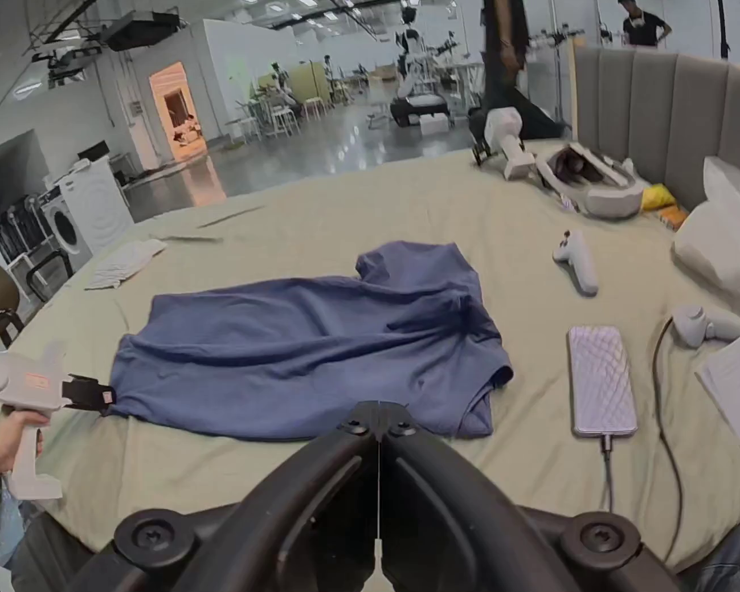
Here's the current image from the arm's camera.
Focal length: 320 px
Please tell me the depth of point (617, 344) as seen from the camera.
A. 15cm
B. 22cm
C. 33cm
C.
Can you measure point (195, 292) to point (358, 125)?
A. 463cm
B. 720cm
A.
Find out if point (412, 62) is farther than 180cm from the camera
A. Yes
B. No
A.
